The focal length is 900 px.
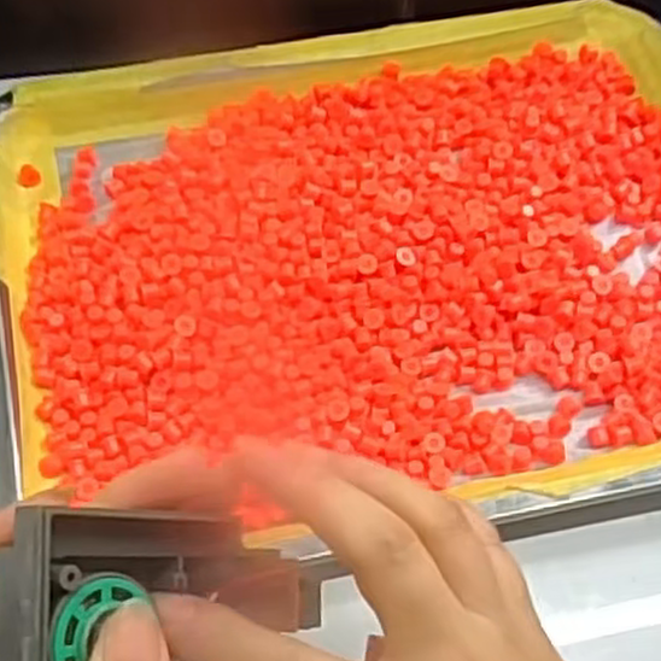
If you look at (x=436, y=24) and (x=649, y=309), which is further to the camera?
(x=436, y=24)

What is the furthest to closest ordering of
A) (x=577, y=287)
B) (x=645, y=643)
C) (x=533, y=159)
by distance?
(x=533, y=159) > (x=577, y=287) > (x=645, y=643)

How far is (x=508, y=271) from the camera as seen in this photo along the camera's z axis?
0.406 m

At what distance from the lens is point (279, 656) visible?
20.4cm

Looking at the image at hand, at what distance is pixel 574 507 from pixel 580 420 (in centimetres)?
5.1

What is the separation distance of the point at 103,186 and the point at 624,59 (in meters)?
0.269

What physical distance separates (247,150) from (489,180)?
0.114 m

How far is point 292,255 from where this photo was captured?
0.410 metres

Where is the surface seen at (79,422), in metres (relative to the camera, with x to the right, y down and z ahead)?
(-0.104, 0.039, 0.372)

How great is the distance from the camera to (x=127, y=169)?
442mm

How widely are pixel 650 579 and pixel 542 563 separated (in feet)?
0.144

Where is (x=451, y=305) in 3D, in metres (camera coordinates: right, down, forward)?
(0.053, -0.009, 0.404)

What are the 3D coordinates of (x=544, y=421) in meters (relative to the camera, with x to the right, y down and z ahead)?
(0.091, 0.040, 0.381)

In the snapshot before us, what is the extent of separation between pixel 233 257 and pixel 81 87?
122 millimetres

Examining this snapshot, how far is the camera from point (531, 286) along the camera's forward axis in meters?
0.402

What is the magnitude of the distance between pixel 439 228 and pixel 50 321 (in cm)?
17.7

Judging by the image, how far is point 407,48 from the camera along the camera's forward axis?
0.481 m

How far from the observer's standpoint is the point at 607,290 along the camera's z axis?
405mm

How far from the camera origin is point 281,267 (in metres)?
0.407

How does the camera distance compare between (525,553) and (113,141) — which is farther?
(113,141)

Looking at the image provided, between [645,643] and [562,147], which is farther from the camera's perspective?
[562,147]

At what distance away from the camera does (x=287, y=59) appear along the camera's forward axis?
1.541 ft

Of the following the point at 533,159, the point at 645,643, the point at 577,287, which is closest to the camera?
the point at 645,643
